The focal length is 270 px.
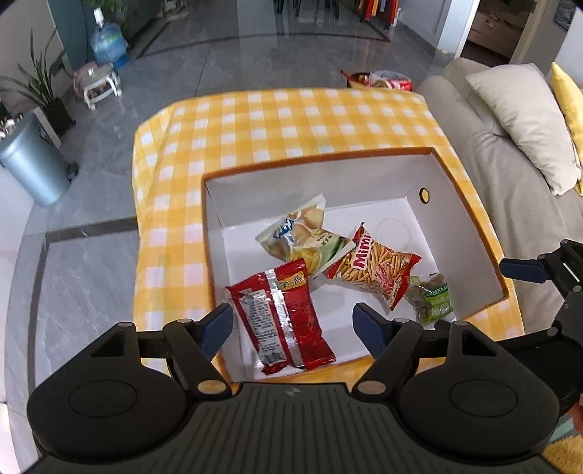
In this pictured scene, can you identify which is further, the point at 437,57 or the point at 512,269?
the point at 437,57

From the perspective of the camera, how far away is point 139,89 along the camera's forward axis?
1.26 m

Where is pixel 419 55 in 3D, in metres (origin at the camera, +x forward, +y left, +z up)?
(1.631, -1.025, 1.515)

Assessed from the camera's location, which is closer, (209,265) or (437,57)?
(209,265)

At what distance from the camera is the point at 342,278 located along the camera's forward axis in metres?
0.32

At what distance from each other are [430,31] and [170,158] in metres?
2.39

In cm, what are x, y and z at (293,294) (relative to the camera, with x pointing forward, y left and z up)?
(28.2, 0.0, -5.3)

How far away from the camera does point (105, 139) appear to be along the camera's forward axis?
104.6cm

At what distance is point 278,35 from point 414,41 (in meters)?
1.26

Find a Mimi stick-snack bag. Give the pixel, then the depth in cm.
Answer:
[375, 264], 31.0 cm

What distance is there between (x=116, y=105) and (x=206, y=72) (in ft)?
1.88

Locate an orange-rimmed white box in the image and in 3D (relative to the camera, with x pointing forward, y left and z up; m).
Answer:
(470, 215), at (0.268, -0.208, 0.033)

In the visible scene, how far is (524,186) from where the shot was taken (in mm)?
464

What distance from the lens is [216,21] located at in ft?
6.03

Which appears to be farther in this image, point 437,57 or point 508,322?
point 437,57

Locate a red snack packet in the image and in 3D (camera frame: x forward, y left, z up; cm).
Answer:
[282,314], at (27.6, 1.0, -7.3)

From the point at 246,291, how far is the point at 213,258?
52 mm

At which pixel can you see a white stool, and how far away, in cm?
[98,82], 109.8 cm

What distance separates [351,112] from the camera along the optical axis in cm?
50.1

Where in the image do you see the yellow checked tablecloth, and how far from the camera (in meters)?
(284, 120), 0.480 meters

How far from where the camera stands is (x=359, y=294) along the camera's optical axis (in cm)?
33.1

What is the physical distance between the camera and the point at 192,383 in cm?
6.1

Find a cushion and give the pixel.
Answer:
[521, 120]
